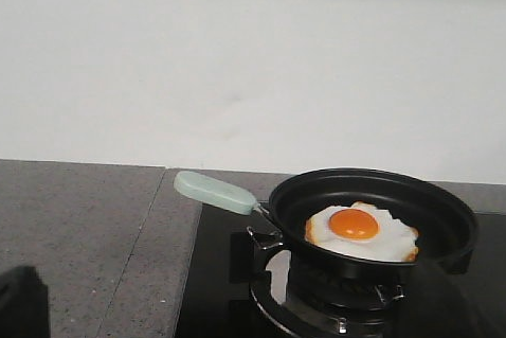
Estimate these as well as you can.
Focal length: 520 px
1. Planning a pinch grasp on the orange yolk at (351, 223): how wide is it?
Approx. 0.038 metres
